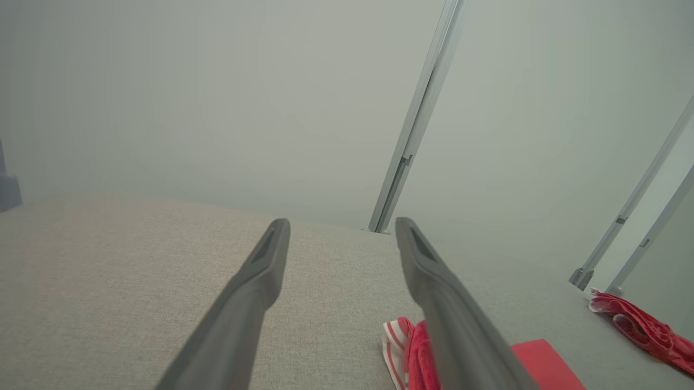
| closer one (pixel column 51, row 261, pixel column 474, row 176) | Pixel column 51, row 261. |
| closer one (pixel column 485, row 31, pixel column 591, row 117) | Pixel column 485, row 31. |
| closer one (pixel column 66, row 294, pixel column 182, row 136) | Pixel column 66, row 294. |
